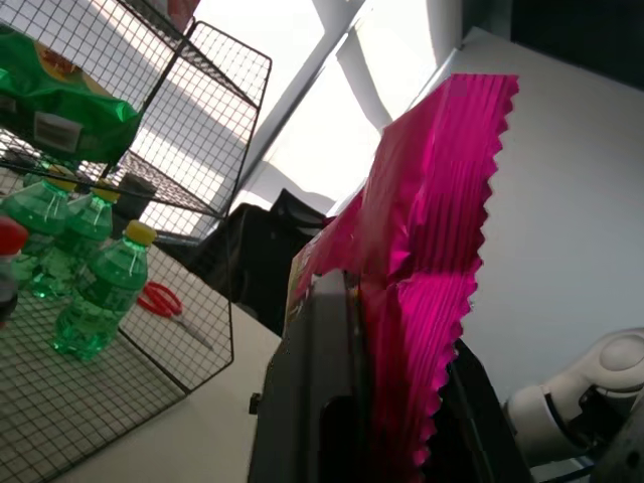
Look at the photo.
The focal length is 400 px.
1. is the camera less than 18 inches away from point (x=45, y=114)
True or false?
true
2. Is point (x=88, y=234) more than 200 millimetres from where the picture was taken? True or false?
true
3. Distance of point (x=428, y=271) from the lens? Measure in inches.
2.7 inches
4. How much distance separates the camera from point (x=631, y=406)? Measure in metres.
0.289 metres
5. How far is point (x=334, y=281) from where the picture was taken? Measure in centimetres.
8.7 centimetres
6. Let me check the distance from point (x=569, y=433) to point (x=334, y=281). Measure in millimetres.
354 millimetres
